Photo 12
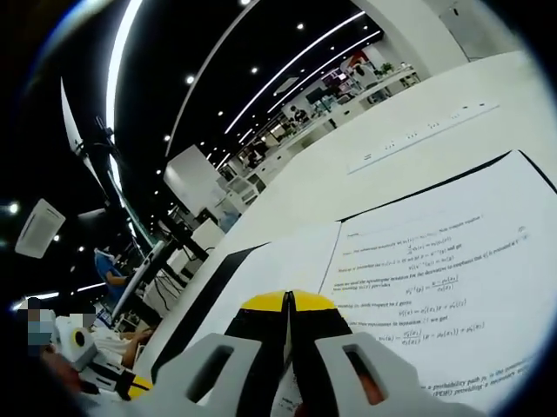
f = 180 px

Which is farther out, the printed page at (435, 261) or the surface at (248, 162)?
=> the surface at (248, 162)
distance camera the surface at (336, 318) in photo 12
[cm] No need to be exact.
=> 8 cm
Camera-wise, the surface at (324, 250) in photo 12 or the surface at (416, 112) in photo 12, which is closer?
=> the surface at (324, 250) in photo 12
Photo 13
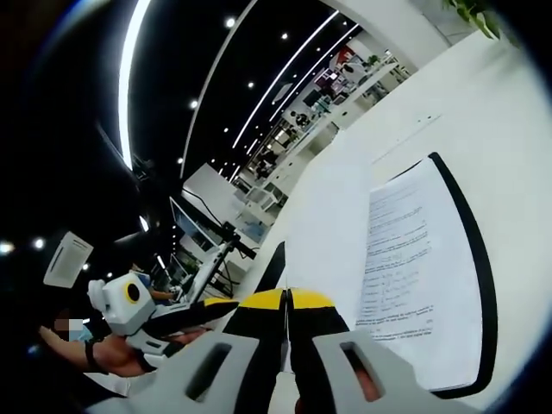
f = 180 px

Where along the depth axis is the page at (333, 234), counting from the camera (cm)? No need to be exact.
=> 33 cm
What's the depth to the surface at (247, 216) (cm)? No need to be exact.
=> 440 cm
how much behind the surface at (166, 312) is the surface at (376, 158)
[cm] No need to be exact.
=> 21 cm
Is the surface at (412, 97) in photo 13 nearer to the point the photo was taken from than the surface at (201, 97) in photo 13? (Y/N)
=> Y
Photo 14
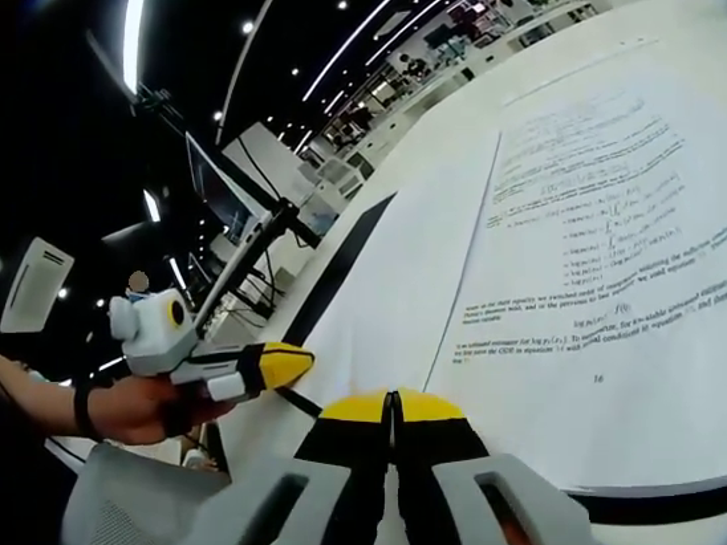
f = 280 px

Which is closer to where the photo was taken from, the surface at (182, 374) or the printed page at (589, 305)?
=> the printed page at (589, 305)
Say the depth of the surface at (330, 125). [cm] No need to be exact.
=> 503 cm
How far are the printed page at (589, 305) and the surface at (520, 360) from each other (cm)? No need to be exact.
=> 3 cm
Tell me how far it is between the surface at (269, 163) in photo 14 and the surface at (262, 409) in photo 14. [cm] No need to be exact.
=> 470 cm
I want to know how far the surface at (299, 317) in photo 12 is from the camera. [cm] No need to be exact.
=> 8 cm
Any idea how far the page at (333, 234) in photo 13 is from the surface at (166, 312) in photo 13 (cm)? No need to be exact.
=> 31 cm
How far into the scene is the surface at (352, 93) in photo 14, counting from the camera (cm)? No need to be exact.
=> 493 cm
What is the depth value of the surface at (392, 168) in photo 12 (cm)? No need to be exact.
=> 21 cm
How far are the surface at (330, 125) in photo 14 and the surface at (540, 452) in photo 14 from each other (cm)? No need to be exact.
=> 584 cm
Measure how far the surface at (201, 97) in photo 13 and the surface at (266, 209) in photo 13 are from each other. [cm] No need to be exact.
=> 243 cm
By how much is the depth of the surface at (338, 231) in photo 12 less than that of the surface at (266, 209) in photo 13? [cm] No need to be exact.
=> 333 cm
